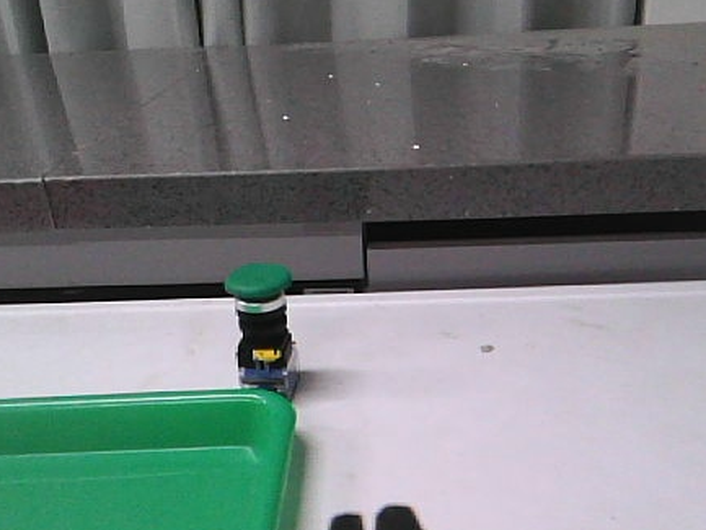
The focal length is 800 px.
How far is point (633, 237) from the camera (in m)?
0.596
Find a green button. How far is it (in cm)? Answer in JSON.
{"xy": [258, 281], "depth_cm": 45.0}
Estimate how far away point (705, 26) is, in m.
1.036
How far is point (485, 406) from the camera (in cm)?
46.5
